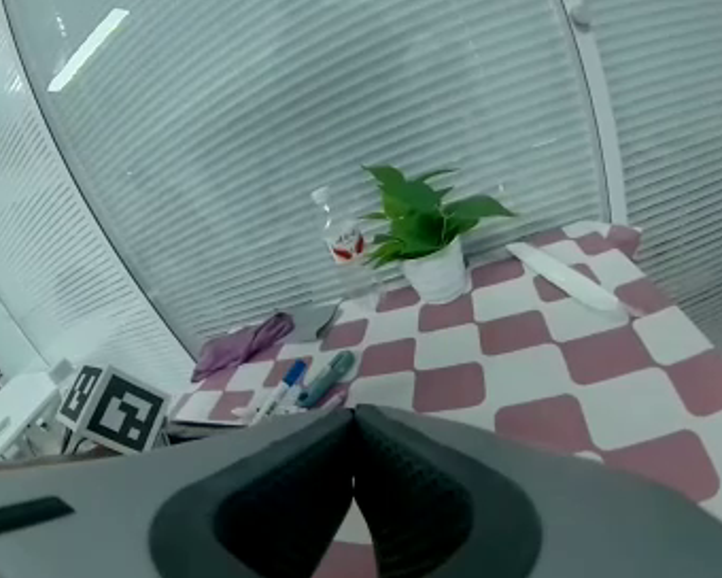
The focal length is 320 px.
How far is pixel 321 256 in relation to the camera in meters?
0.663

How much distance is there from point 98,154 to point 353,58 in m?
0.653

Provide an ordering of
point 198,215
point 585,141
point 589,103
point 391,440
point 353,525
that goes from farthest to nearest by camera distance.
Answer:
1. point 198,215
2. point 585,141
3. point 589,103
4. point 353,525
5. point 391,440

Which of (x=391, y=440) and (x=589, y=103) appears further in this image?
(x=589, y=103)

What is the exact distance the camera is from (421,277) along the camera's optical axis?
47.3cm

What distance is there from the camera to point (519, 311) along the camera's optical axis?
412mm

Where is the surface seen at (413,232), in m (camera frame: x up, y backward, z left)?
(0.078, -0.438, -0.073)

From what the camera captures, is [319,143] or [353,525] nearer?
[353,525]

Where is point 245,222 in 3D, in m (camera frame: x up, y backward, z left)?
(0.138, -0.646, 0.246)

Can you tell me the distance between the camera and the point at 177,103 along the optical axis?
0.524 m

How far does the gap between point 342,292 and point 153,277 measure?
520mm

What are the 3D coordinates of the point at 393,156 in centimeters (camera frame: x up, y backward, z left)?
(23.2, -52.8, -5.8)

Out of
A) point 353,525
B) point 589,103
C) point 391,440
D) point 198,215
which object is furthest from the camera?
point 198,215

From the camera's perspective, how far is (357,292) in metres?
0.567

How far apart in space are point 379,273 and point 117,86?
2.293ft

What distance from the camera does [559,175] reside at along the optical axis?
49.5 centimetres

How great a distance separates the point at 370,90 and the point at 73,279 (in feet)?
3.549

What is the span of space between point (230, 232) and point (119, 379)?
0.479 metres

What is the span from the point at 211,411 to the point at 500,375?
1.518 ft

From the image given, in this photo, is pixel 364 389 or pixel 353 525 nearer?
pixel 353 525

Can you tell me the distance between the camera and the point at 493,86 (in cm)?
43.8

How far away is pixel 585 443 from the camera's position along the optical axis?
0.240m

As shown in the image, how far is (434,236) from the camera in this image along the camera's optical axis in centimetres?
44.8
